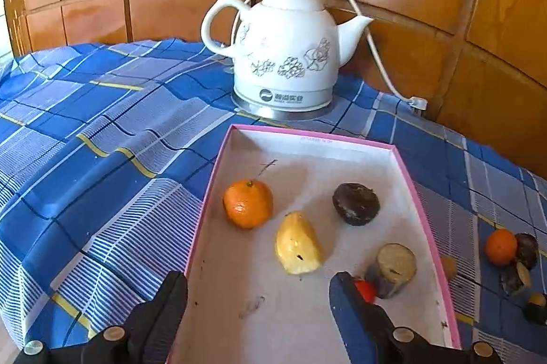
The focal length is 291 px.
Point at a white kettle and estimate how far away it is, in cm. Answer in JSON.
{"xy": [288, 55], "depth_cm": 31.9}
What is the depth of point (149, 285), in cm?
19.3
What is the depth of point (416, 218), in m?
0.23
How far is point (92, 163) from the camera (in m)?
0.29
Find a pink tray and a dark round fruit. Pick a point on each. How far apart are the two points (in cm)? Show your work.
Pink tray: at (370, 236), depth ≈ 24.3 cm
Dark round fruit: at (355, 204), depth ≈ 24.0 cm
Offset across the image ≈ 3.3 cm
Depth offset = 24.3 − 24.0 = 0.3 cm
Straight-line distance = √(offset across the image² + depth offset²) = √(3.3² + 0.3²) = 3.3 cm
